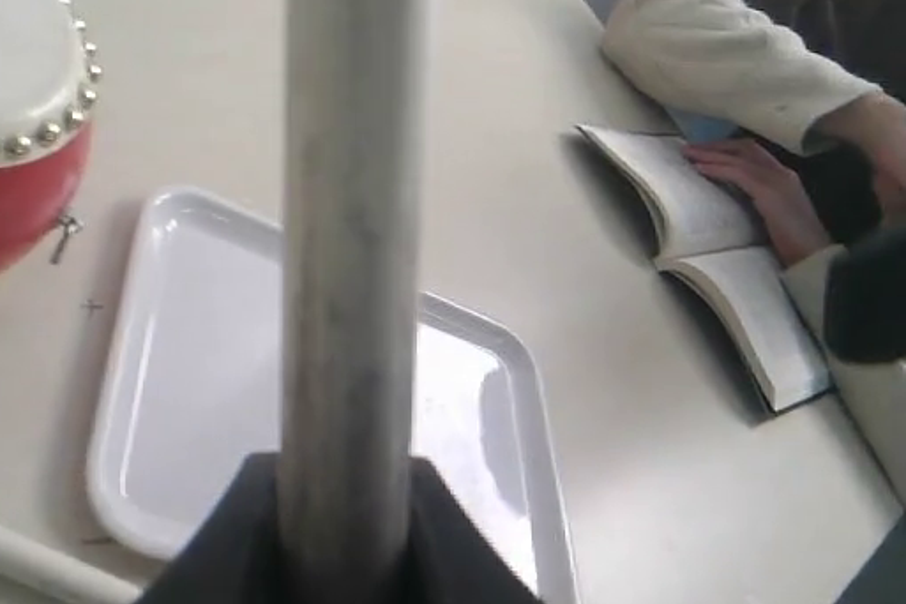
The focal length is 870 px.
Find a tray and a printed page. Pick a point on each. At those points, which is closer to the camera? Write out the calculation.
Tray: pixel (189, 391), depth ≈ 38.6 cm
Printed page: pixel (739, 281), depth ≈ 69.8 cm
Compare the depths: 38.6 < 69.8
Closer: tray
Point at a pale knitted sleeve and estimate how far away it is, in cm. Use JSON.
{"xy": [707, 55], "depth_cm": 80.3}
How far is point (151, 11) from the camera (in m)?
0.526
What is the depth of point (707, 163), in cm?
79.6
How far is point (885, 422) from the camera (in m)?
0.702
